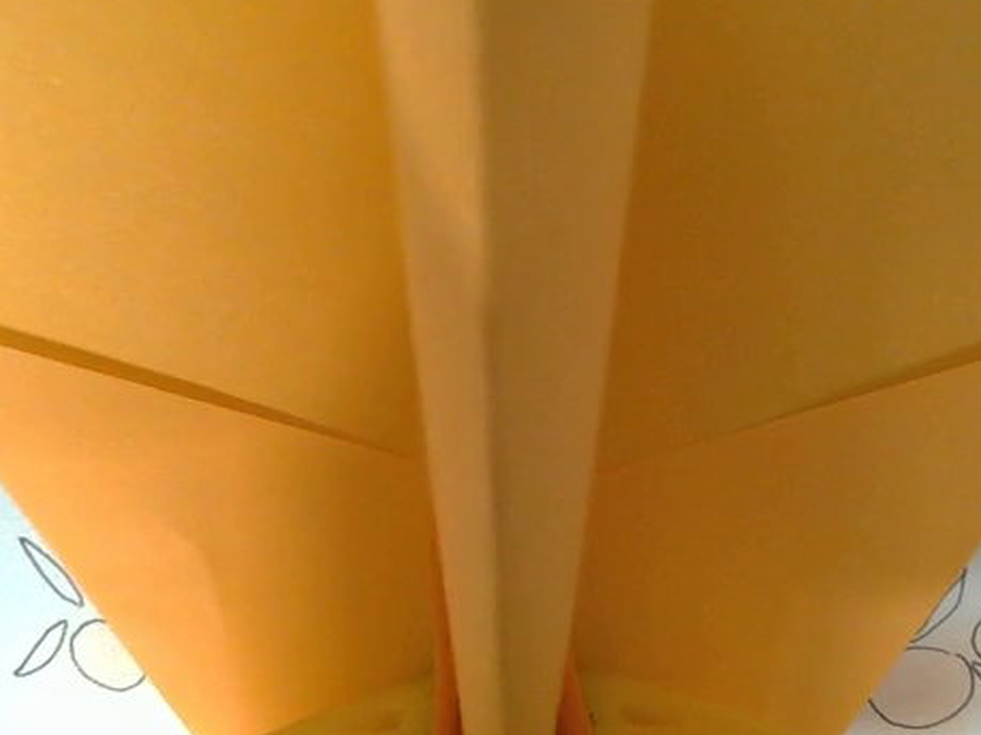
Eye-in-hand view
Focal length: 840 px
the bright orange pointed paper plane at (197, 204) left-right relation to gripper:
left
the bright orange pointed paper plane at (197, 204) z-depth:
7.4cm
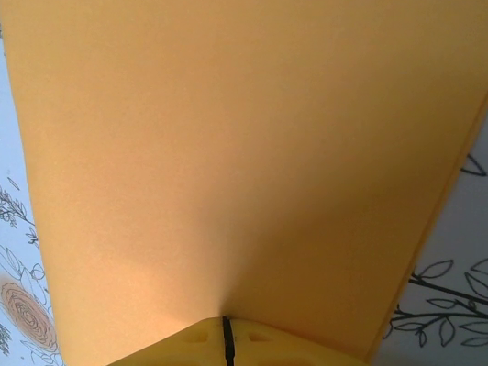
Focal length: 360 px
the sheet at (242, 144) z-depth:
6.6cm
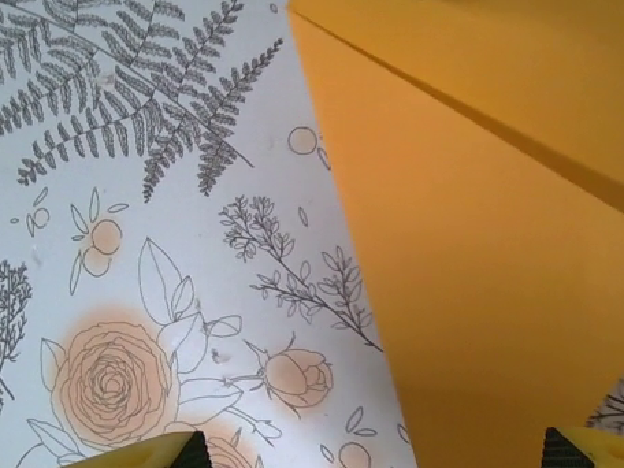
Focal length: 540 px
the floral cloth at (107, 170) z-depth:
16.2cm
